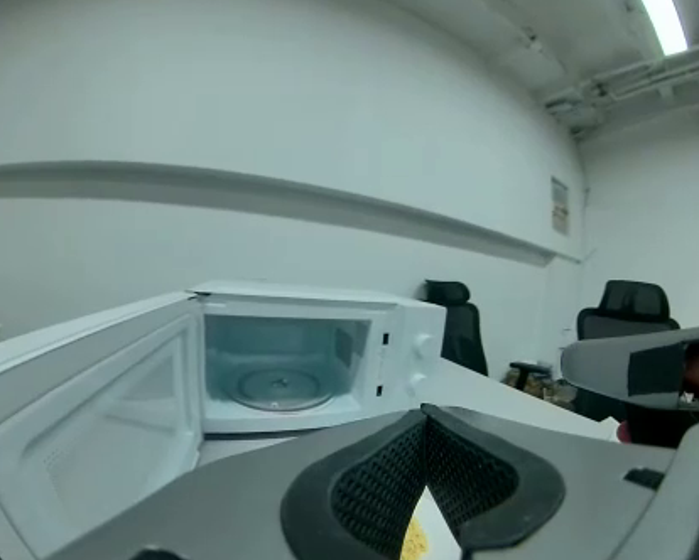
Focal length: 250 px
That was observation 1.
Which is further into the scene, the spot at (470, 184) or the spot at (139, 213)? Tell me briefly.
The spot at (470, 184).

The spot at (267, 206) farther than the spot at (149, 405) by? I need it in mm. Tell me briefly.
The spot at (267, 206) sits 1101mm further back.

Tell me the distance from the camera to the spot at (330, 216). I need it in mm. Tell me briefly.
It's about 1441mm away.

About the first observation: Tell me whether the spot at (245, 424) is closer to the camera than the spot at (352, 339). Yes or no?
yes

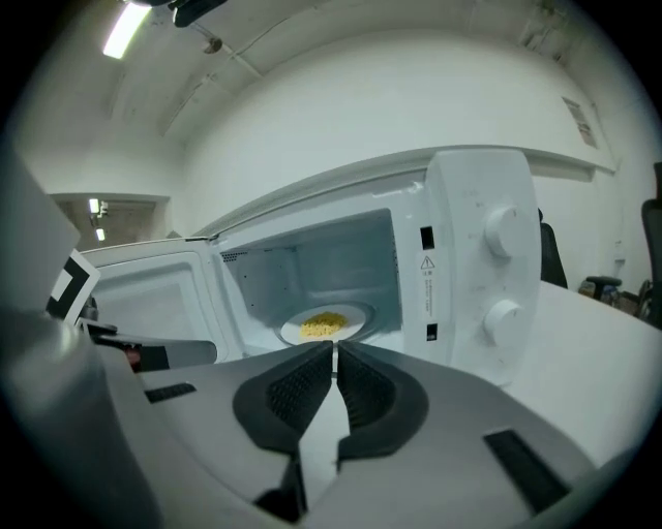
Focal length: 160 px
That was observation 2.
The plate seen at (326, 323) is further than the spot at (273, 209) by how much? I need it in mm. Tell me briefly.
by 78mm

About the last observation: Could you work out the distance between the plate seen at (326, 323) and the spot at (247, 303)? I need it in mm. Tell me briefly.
Roughly 169mm.

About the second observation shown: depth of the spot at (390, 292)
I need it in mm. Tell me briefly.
Estimated at 406mm.

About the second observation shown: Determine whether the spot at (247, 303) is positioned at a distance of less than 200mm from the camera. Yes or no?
no

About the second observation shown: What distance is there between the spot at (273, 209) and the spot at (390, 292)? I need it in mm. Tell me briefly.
Roughly 351mm.

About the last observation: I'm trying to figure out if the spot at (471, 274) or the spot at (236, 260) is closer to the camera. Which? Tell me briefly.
Pretty sure it's the spot at (471, 274).

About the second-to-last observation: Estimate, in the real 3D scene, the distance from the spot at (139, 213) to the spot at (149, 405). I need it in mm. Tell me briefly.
roughly 1298mm

